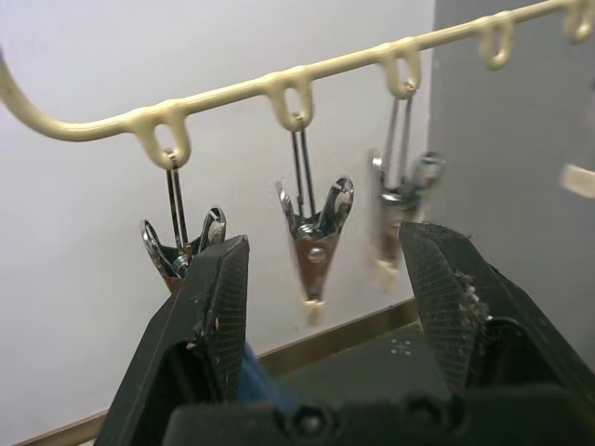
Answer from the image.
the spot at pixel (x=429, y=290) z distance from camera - 86 millimetres
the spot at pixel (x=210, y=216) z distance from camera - 174 millimetres
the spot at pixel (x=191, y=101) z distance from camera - 139 millimetres
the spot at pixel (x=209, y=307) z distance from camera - 70 millimetres
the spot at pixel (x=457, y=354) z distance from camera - 72 millimetres
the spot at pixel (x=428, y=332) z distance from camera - 88 millimetres
